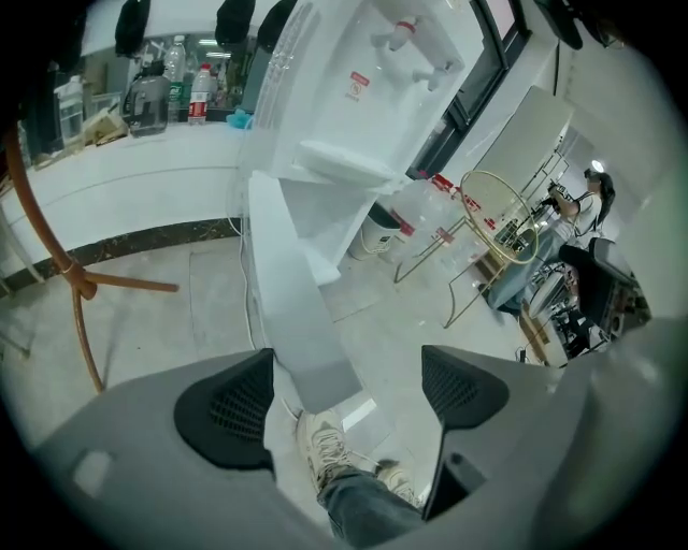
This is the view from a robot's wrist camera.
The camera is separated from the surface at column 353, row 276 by 73 centimetres.
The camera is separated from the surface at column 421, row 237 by 80 centimetres.
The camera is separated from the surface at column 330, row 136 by 22 centimetres.
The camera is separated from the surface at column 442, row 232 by 103 centimetres.
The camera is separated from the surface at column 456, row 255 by 117 centimetres.
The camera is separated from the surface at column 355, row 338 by 54 centimetres.
